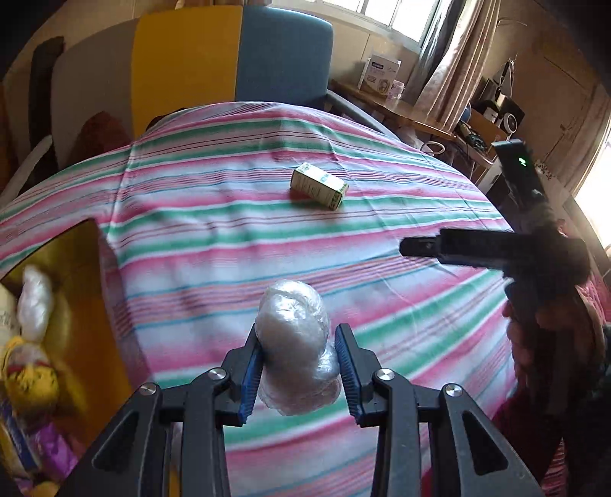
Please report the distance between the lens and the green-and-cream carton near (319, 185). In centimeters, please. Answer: The camera is 29.1 centimeters from the green-and-cream carton near (319, 185).
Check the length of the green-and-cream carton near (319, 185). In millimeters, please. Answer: Around 74 millimeters long.
